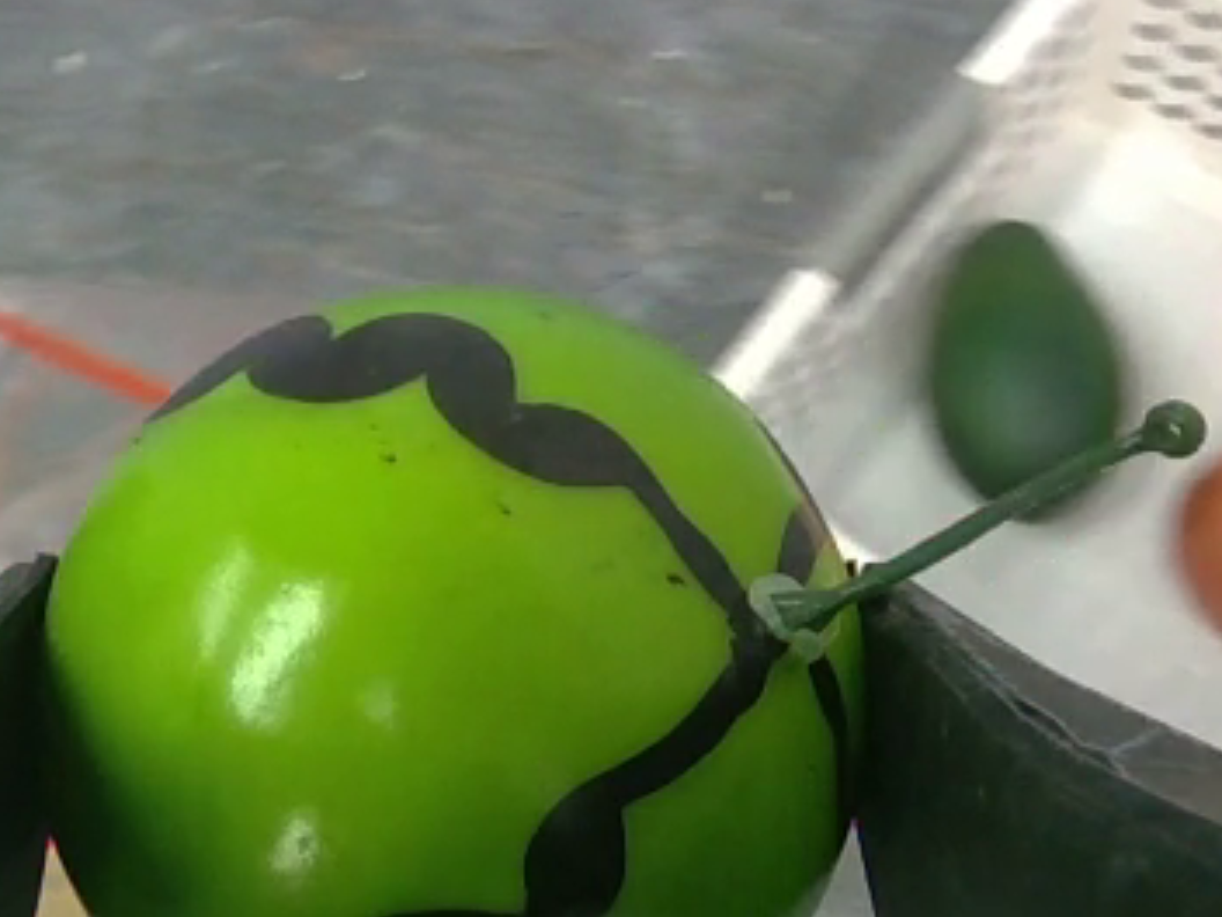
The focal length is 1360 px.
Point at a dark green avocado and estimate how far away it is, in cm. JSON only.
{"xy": [1025, 362], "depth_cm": 40.1}
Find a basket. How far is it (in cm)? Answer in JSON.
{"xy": [1189, 126], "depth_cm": 45.1}
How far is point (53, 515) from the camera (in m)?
0.538
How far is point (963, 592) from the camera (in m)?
0.434
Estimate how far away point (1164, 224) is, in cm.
45.8
